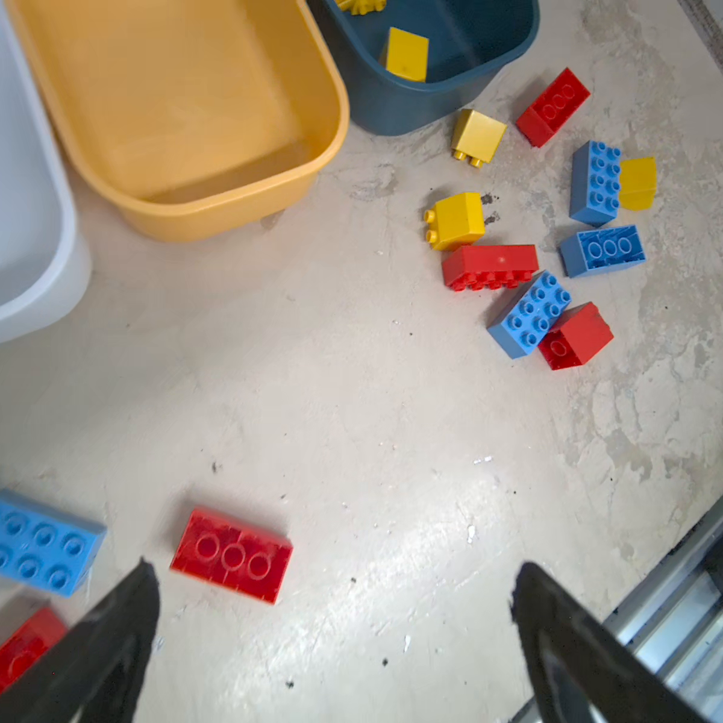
The true length of the red brick, not its pixel size, is six centimetres.
The red brick lies at roughly twenty-four centimetres from the camera.
